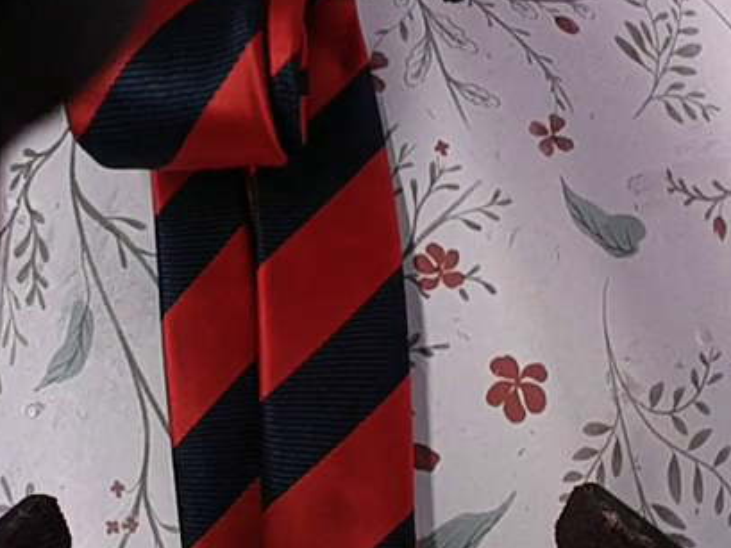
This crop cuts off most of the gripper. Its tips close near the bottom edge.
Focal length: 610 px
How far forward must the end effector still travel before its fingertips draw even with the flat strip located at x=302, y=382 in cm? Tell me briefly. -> About 4.3 cm.
